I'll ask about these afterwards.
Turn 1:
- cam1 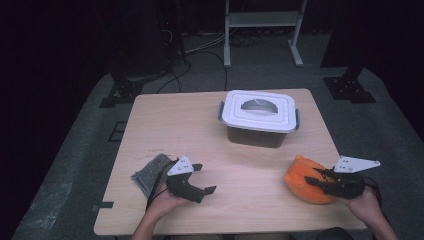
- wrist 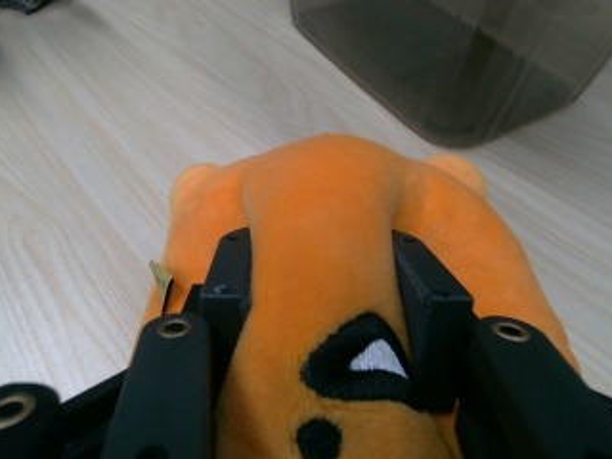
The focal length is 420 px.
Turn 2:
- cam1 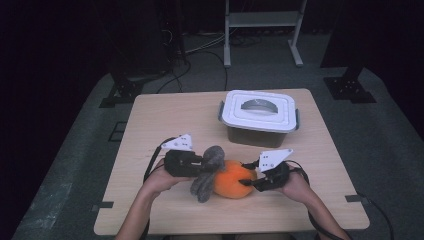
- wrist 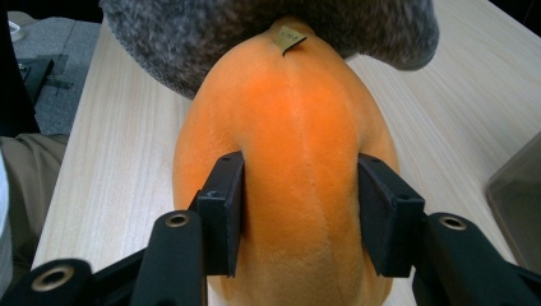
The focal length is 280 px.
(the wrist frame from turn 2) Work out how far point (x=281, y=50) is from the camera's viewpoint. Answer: The camera is 3.9 in from point (x=281, y=50).
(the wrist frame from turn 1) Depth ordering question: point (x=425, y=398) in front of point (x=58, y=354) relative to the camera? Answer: yes
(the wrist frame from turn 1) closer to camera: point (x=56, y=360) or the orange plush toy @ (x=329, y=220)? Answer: That's the orange plush toy @ (x=329, y=220).
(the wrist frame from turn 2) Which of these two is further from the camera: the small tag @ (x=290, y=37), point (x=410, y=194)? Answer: The small tag @ (x=290, y=37) is further away.
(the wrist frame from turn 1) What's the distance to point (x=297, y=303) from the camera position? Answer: I'd say 2.9 in.
